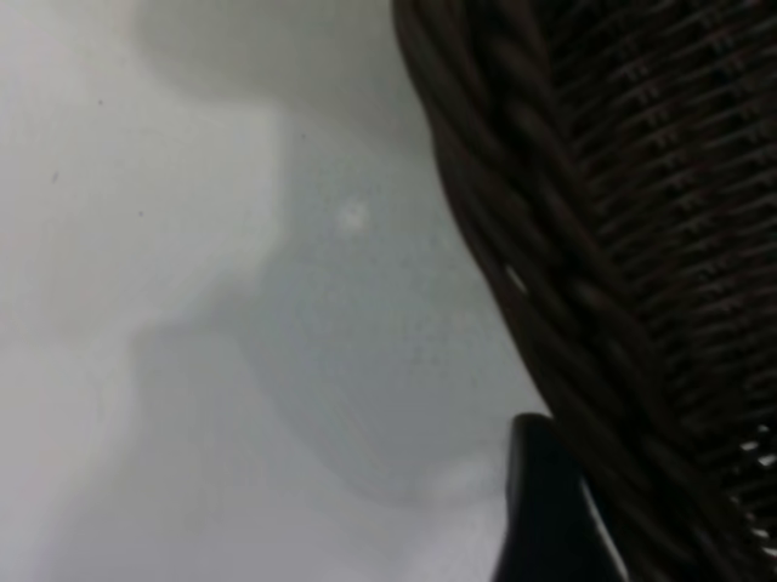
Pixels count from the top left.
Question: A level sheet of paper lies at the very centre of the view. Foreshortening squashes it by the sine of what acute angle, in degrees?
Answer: 77

